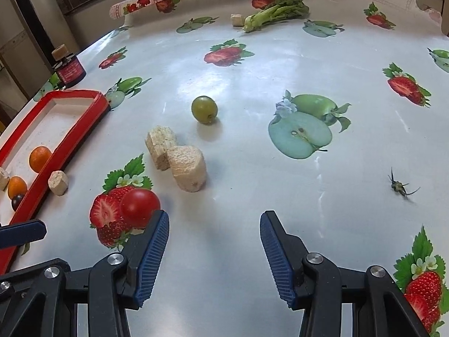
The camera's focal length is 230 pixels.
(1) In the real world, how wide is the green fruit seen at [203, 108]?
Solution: Approx. 2.7 cm.
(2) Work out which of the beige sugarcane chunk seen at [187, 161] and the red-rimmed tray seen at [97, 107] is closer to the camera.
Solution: The beige sugarcane chunk.
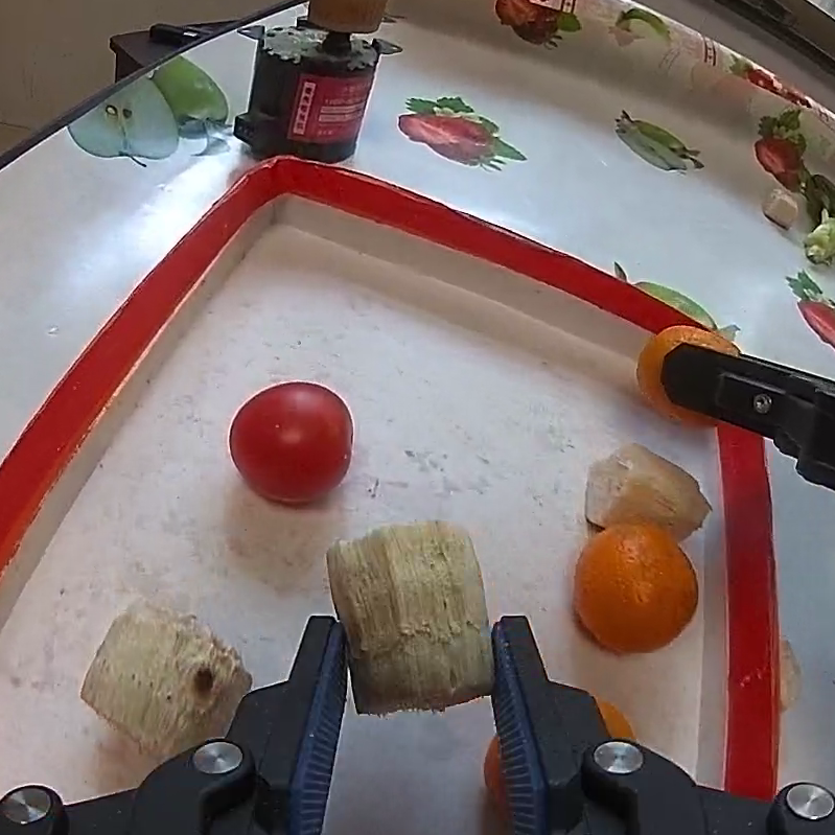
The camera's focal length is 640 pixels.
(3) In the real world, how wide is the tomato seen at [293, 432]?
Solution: Approx. 3.2 cm.
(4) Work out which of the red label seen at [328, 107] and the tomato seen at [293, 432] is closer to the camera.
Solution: The tomato.
